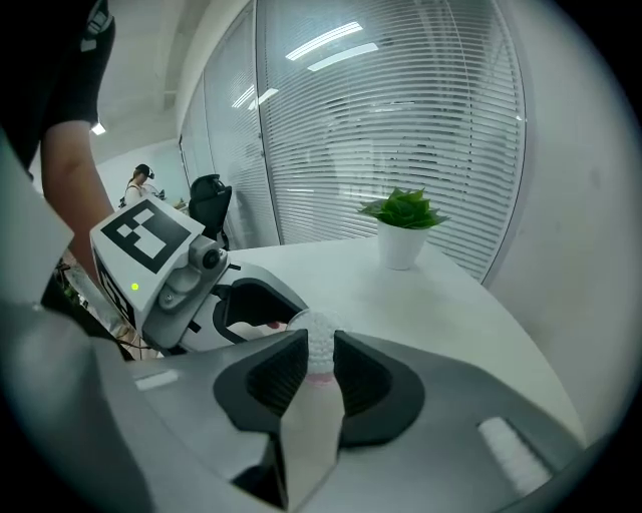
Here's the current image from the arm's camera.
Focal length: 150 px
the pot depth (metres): 0.264
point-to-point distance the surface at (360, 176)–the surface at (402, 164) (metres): 0.150
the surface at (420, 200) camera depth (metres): 0.213
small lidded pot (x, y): Can't see any small lidded pot.
